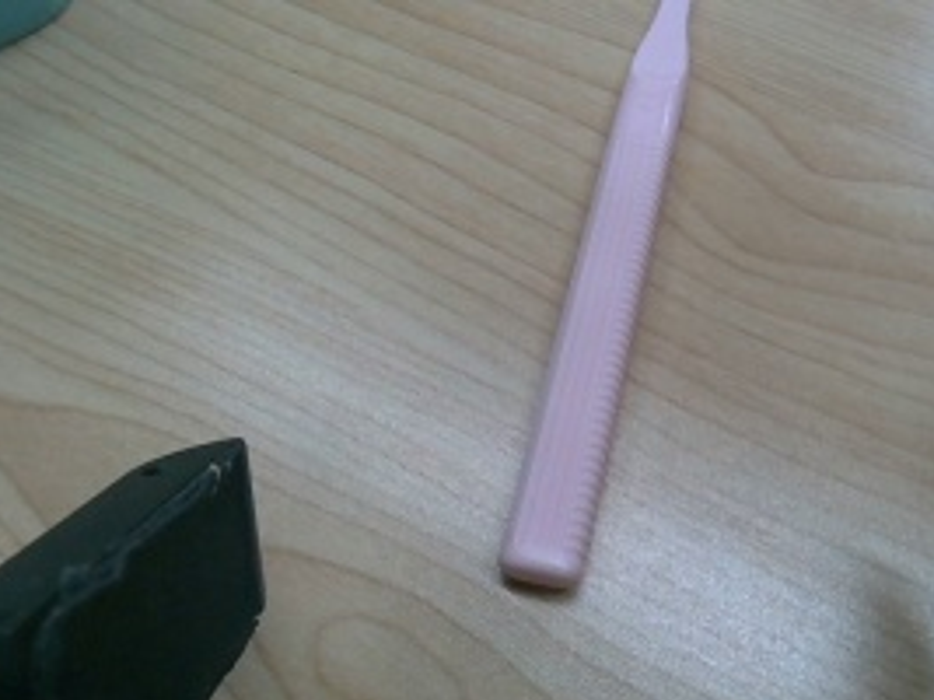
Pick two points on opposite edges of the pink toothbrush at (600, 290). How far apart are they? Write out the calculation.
Actual span ≈ 1.2 cm
Edges: (570, 284), (639, 299)
Span in the image = sqrt((639 - 570)^2 + (299 - 284)^2) = 71 px
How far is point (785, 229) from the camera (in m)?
0.145
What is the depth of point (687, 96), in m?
0.161
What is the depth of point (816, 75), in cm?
16.3
